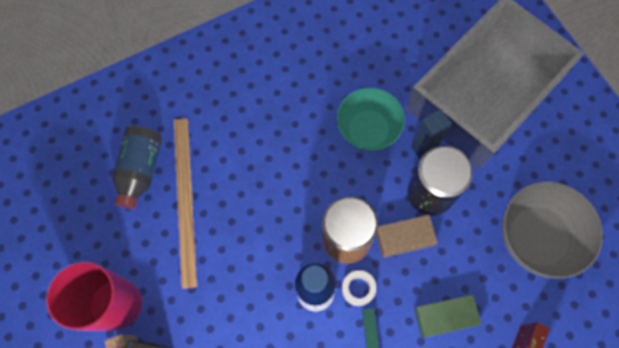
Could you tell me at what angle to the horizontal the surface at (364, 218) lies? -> 0°
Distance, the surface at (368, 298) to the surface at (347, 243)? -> 11 cm
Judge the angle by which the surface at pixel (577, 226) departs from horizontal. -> 54°
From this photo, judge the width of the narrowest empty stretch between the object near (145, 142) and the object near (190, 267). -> 2 cm
